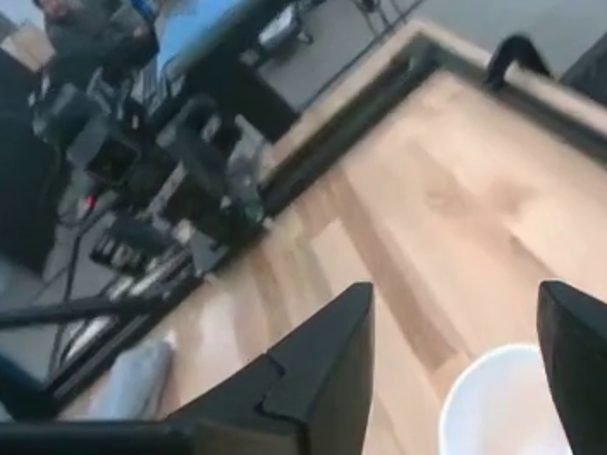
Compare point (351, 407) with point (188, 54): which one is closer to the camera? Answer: Point (351, 407).
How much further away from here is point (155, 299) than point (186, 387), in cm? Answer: Approx. 13.6 centimetres.
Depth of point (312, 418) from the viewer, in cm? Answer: Approx. 6.4 centimetres.
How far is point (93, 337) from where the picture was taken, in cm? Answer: Approx. 85.9 centimetres.
